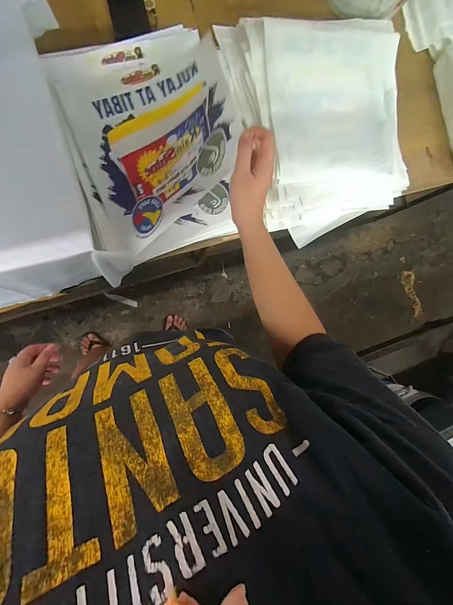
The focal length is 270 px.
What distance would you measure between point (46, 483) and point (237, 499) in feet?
0.429

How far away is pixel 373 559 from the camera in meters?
0.140

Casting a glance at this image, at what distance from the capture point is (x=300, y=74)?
23.70 inches

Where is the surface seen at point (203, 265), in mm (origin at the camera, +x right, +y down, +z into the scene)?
(-113, -180, 1338)

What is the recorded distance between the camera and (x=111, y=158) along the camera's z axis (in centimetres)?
54.3

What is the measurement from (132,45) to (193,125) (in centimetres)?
21.9

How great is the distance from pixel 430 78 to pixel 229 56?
597mm

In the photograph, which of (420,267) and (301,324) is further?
(420,267)

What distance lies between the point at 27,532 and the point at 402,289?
1948mm

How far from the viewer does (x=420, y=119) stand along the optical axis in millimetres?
778

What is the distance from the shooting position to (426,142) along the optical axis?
0.769 m

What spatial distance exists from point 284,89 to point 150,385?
26.89 inches

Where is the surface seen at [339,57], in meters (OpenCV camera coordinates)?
(0.252, -0.546, 0.606)

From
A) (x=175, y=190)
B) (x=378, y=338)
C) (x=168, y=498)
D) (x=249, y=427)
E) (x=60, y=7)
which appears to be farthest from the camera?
(x=378, y=338)

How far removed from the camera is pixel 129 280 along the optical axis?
1292 mm

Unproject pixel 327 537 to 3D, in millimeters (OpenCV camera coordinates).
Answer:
(57, 132, 152)

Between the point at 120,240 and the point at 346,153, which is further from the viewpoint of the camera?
the point at 346,153

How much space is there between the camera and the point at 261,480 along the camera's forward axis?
0.594ft

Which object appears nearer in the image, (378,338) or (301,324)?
(301,324)

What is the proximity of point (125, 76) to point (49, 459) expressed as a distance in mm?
657

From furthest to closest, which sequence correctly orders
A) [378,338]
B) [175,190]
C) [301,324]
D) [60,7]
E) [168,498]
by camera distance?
[378,338] > [60,7] > [175,190] > [301,324] > [168,498]

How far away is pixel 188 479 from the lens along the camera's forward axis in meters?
0.176

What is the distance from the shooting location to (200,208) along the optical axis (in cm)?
58.5
